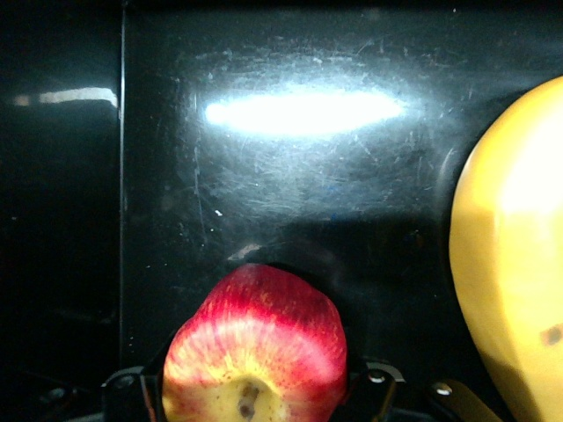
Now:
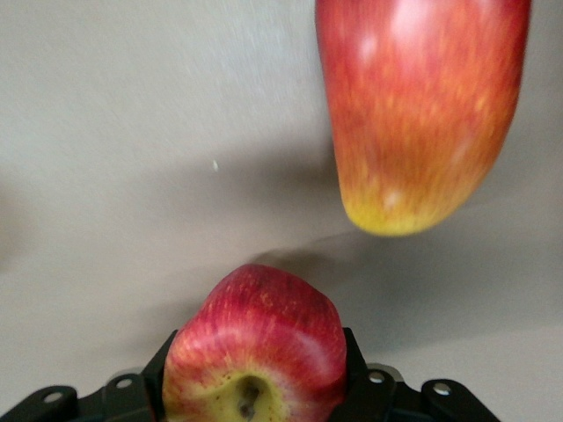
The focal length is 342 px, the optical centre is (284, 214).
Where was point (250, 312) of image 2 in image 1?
moved
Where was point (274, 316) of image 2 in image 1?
moved
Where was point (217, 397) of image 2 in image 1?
moved
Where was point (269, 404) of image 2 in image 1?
moved
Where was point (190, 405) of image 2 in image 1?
moved
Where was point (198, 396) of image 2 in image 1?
moved
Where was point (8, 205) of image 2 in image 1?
out of view
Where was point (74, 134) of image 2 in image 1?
out of view
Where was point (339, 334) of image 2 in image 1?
on the gripper
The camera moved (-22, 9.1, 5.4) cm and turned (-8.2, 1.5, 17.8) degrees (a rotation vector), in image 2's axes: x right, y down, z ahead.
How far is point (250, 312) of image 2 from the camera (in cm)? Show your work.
Match in image 1: it moved, so can't triangulate
Depth by eye ≈ 11.5 cm
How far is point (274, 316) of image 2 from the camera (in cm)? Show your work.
Match in image 1: it moved, so can't triangulate
Depth by eye ≈ 11.5 cm
